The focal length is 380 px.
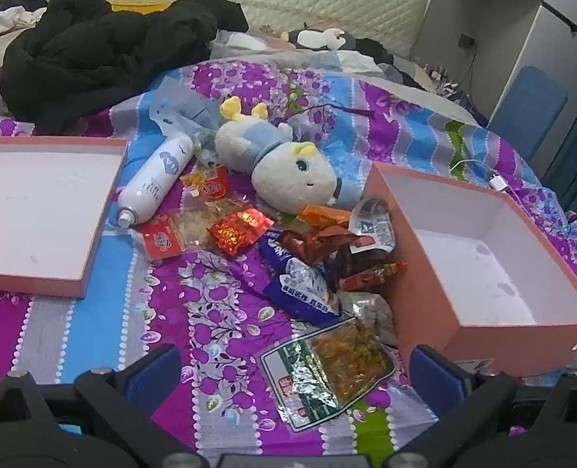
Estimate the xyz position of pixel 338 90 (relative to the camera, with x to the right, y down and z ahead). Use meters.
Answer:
(0.121, -0.353, 0.892)

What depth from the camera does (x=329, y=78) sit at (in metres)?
0.904

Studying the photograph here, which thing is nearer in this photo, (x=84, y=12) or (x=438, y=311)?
(x=438, y=311)

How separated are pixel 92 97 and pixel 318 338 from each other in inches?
25.79

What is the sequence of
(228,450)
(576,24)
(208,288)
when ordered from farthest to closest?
(576,24)
(208,288)
(228,450)

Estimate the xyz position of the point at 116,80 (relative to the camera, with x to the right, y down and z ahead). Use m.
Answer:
(-0.380, -0.345, 0.744)

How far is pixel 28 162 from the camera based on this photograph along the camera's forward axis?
57.7 cm

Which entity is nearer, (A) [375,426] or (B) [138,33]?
(A) [375,426]

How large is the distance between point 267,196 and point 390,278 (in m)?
0.227

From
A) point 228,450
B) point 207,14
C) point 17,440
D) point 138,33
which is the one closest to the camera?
point 17,440

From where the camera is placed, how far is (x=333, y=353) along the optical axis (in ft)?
1.302

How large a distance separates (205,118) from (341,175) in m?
0.288

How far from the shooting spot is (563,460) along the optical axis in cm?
4.7

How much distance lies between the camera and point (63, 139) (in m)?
0.612

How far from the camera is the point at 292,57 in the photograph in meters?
1.057

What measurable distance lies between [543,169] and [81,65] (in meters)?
2.742

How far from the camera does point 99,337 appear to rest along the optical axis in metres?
0.369

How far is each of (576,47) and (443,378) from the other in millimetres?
2582

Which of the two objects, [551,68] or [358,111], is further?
[551,68]

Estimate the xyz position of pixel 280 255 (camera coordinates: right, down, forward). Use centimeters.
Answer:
(-1.1, 2.8, 50.2)

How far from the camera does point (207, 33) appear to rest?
0.868 meters

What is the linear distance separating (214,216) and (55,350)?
1.014 feet

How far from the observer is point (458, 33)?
78.98 inches
